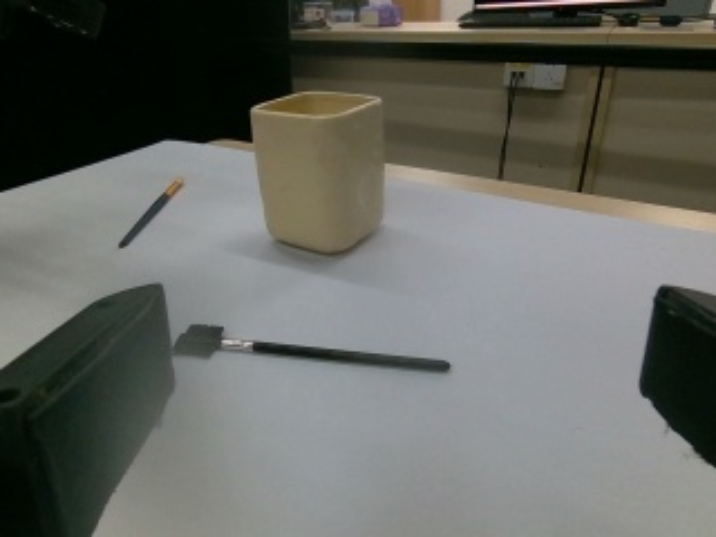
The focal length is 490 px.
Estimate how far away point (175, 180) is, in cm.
55.0
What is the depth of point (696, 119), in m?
1.289
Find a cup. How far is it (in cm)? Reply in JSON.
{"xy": [321, 171], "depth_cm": 34.7}
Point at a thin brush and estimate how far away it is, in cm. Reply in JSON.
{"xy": [151, 211], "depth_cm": 48.4}
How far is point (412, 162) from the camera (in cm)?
172.8
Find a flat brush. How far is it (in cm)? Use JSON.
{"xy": [336, 356], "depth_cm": 28.2}
